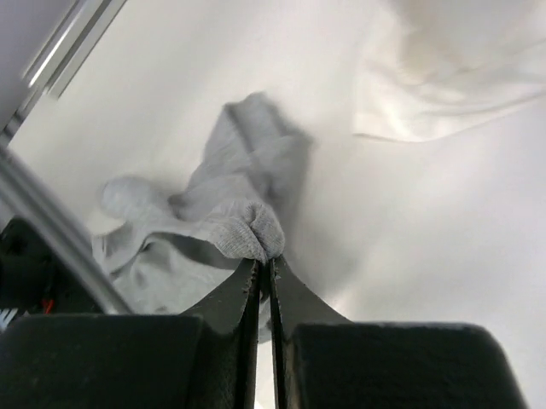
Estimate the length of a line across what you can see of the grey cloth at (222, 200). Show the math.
Real size ~ 22.2 cm
Edge pixels: (109, 274), (297, 151)
Apparent size = sqrt((297 - 109)**2 + (274 - 151)**2) = 225 px
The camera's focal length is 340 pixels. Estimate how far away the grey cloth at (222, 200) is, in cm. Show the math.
Distance from the camera = focal length * real size / apparent size = 340 * 22.2 / 225 = 33.5 cm
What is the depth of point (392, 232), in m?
0.291
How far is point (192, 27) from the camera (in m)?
0.417
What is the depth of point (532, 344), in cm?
24.4
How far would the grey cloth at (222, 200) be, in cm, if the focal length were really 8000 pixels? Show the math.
Distance from the camera = focal length * real size / apparent size = 8000 * 22.2 / 225 = 789.3 cm
